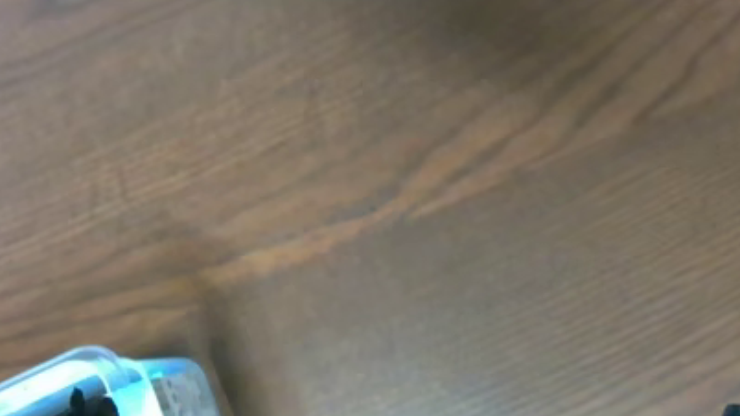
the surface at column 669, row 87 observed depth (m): 0.337
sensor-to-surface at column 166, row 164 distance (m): 0.404
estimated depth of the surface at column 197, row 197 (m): 0.395
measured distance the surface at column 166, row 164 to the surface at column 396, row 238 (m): 0.162
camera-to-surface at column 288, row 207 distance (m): 0.380
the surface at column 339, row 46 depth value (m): 0.389
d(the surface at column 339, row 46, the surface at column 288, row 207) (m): 0.108
